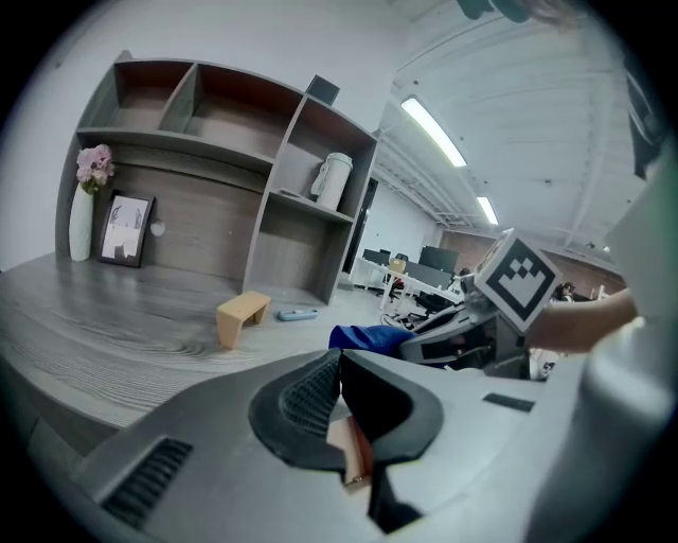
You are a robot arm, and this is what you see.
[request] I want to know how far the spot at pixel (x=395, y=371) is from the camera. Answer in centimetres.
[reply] 6.9 centimetres
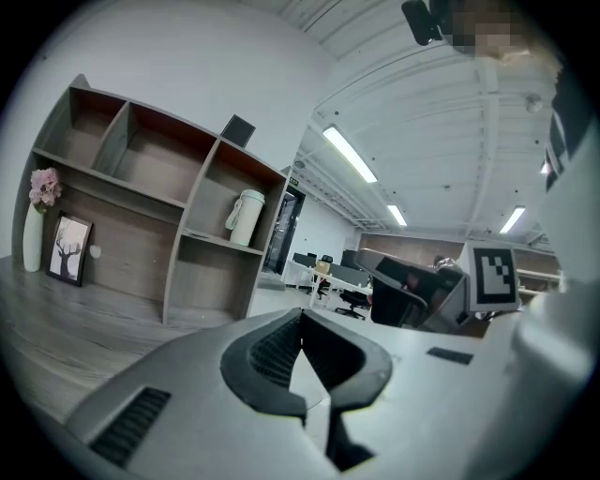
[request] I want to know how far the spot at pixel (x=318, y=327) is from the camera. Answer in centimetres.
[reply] 8.4 centimetres
